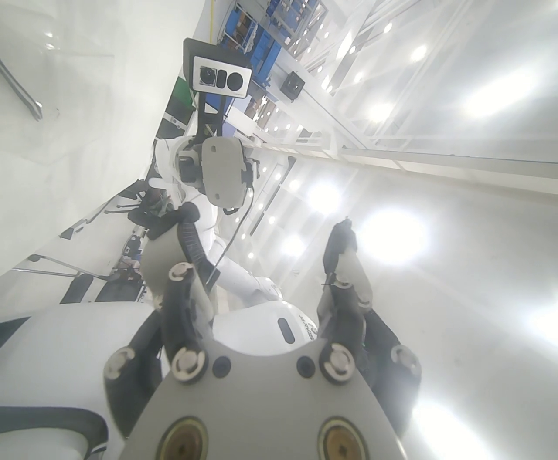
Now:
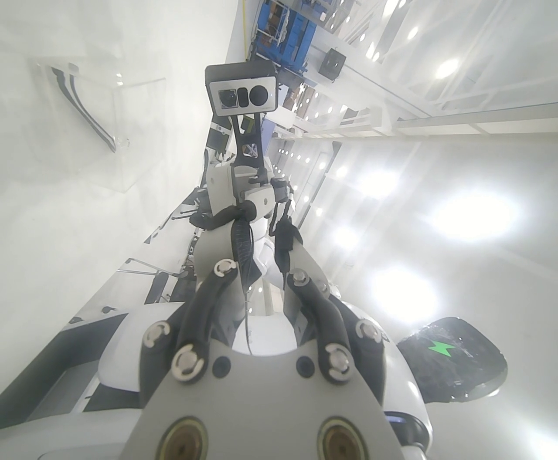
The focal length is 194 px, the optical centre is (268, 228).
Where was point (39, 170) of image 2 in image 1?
out of view
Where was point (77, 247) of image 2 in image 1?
out of view
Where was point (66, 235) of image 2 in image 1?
out of view
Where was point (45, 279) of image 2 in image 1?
out of view
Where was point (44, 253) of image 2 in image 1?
out of view
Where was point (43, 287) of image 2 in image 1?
out of view
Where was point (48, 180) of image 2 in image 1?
out of view
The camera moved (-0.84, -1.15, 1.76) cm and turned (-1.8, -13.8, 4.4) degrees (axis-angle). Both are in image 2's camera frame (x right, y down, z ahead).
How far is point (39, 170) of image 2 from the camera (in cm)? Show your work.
Same point in image 1: out of view, so can't triangulate
Estimated depth ≈ 15.3 cm
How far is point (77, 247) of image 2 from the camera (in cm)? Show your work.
Same point in image 1: out of view, so can't triangulate
Estimated depth ≈ 22.2 cm
